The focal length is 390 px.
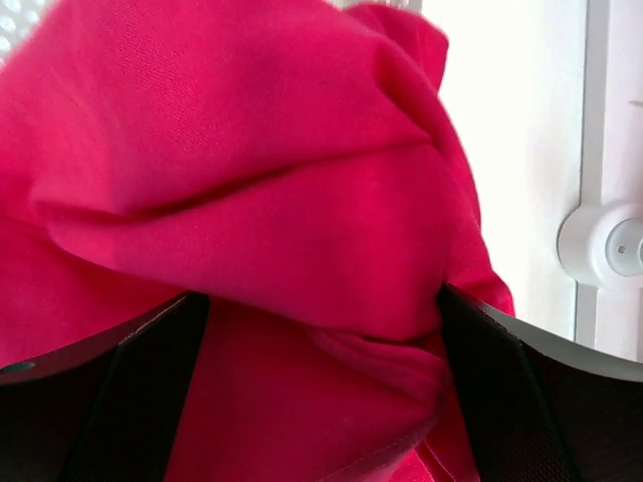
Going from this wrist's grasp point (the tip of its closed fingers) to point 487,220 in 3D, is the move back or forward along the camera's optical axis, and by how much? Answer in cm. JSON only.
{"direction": "forward", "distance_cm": 11.9}

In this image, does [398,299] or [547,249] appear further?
[547,249]

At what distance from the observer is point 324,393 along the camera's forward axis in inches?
4.87

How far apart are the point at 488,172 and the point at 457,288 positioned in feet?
0.53

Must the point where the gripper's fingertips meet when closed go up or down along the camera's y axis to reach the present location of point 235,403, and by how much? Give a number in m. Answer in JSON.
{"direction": "down", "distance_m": 0.034}

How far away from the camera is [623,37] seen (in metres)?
0.24

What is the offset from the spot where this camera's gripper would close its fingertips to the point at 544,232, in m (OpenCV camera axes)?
(0.153, -0.026, 0.119)

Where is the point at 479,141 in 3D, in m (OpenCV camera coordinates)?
(0.104, -0.069, 0.263)

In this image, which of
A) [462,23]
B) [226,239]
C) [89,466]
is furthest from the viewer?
[462,23]

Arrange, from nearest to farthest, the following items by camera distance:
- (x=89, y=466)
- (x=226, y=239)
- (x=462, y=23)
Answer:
(x=89, y=466)
(x=226, y=239)
(x=462, y=23)

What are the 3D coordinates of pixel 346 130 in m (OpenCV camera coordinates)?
(0.006, -0.034, 0.119)

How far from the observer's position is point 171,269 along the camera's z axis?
11.7cm

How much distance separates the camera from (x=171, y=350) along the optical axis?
0.11 m

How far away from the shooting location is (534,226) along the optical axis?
26.8cm

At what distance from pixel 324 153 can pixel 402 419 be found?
0.276 feet

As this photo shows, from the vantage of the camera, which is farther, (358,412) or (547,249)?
(547,249)

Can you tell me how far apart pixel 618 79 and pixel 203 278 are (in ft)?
0.91

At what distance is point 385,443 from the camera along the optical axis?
11.8cm

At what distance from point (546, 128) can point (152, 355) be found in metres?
0.27

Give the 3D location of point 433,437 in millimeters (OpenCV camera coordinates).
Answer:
(35, 61, 124)

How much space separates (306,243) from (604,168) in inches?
9.08

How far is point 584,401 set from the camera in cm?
6.5

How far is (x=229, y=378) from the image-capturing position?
5.11 inches

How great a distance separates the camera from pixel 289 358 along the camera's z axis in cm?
12.9

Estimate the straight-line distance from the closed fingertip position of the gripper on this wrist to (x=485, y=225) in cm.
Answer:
16.6

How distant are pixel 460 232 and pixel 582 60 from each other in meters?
0.21
